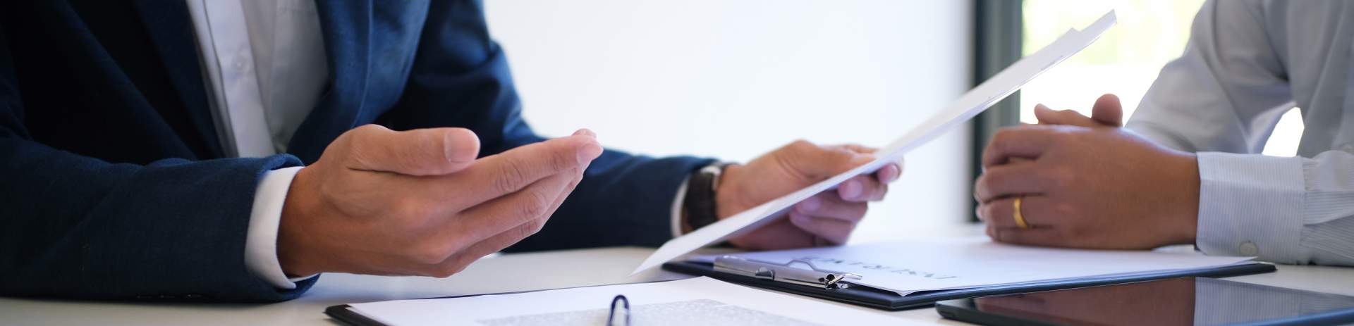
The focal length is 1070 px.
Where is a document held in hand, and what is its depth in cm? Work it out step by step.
Pixel: (899, 145)
Endpoints: (635, 271), (1115, 19)
Apparent size = sqrt((1115 - 635)^2 + (271 - 19)^2) = 542 px
Physical size ≈ 29.4 cm
Distance from the camera = focal length * physical size / apparent size = 1070 * 29.4 / 542 = 58.0 cm
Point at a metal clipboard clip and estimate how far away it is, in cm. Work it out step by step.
Pixel: (785, 272)
Endpoints: (715, 262), (862, 277)
Apparent size = sqrt((862 - 715)^2 + (277 - 262)^2) = 148 px
Physical size ≈ 7.3 cm
Distance from the camera = focal length * physical size / apparent size = 1070 * 7.3 / 148 = 52.8 cm
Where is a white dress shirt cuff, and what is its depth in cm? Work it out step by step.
Pixel: (270, 229)
Endpoints: (269, 283), (272, 171)
Apparent size = sqrt((272 - 269)^2 + (283 - 171)^2) = 112 px
Physical size ≈ 5.0 cm
Distance from the camera = focal length * physical size / apparent size = 1070 * 5.0 / 112 = 47.8 cm
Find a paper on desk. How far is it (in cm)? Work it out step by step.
Pixel: (981, 261)
Endpoints: (700, 257), (1249, 261)
Apparent size = sqrt((1249 - 700)^2 + (261 - 257)^2) = 549 px
Physical size ≈ 30.9 cm
Distance from the camera = focal length * physical size / apparent size = 1070 * 30.9 / 549 = 60.2 cm
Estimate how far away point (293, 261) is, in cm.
49.5
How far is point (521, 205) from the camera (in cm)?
45.8
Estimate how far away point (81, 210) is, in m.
0.486
